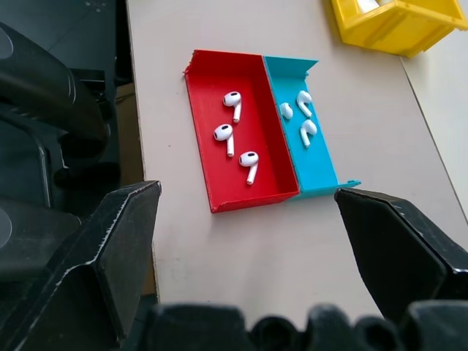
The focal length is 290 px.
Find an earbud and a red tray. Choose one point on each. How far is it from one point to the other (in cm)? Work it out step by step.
Earbud: at (249, 159), depth ≈ 26.3 cm
Red tray: at (215, 73), depth ≈ 29.4 cm
Gap in the image plane ≈ 9.4 cm
Depth gap = 29.4 − 26.3 = 3.1 cm
Total distance = √(gap in the image plane² + depth gap²) = √(9.4² + 3.1²) = 9.9 cm
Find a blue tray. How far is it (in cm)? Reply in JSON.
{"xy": [316, 173], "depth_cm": 29.8}
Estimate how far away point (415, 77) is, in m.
0.429
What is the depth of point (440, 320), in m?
0.050
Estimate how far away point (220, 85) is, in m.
0.294
